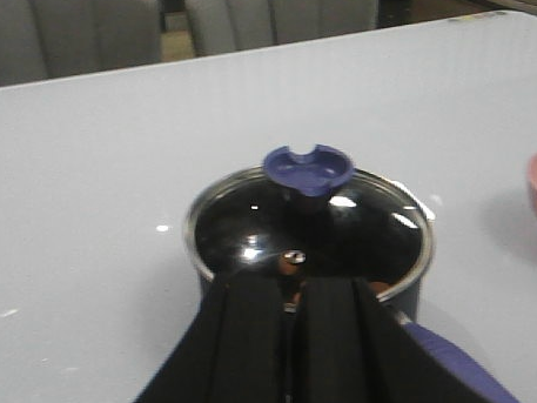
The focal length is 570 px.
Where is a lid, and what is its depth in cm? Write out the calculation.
Pixel: (316, 236)
Opposite edges: (189, 214), (431, 246)
Apparent span = √((431 − 189)² + (246 − 214)²) = 244 px
True span ≈ 16.8 cm
Distance from the camera = focal length × true span / apparent span = 570 × 16.8 / 244 = 39.2 cm
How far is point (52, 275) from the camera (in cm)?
48.7
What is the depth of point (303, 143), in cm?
68.0
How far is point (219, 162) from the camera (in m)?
0.644
